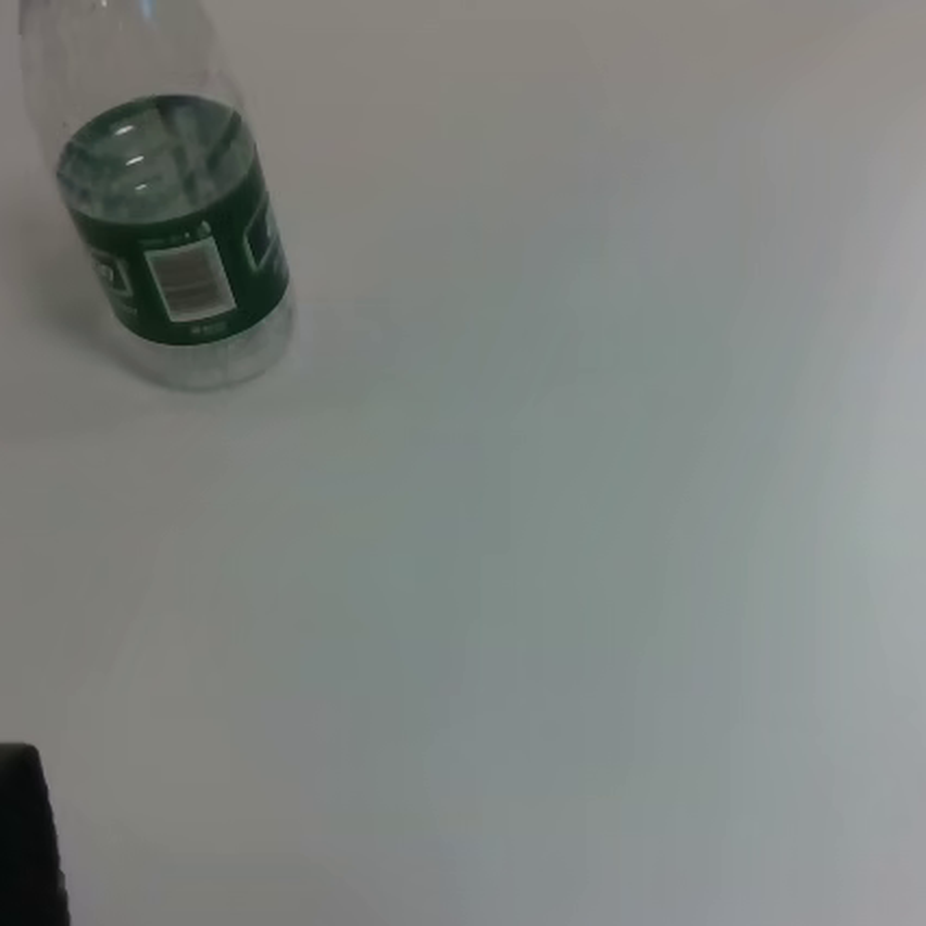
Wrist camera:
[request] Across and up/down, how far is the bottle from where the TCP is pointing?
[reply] left: 12.7 cm, up: 4.1 cm
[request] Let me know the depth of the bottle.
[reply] roughly 37.4 cm
